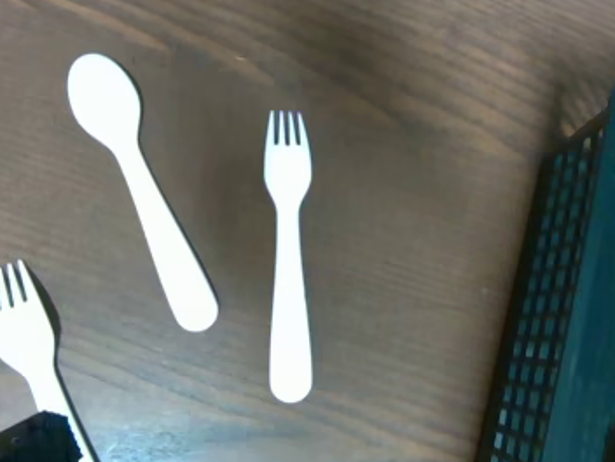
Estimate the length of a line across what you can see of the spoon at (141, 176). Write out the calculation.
Real span ≈ 16.0 cm
Opposite edges: (82, 56), (213, 321)
Span in the image = sqrt((213 - 82)^2 + (321 - 56)^2) = 296 px
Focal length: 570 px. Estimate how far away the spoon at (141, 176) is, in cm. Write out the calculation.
Distance from the camera = focal length * real span / span in the image = 570 * 16.0 / 296 = 30.8 cm
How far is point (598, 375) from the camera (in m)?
0.334
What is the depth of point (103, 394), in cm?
28.5
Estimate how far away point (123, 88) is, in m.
0.307
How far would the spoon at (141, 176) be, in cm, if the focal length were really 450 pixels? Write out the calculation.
Distance from the camera = focal length * real span / span in the image = 450 * 16.0 / 296 = 24.3 cm
